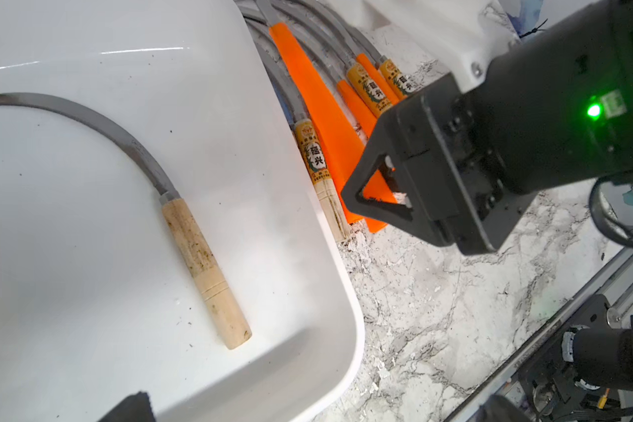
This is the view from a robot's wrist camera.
- How far must the fingertips go to be at the white shallow rectangular tray at (x=84, y=18)?
Options: 679 mm | 338 mm
- 338 mm
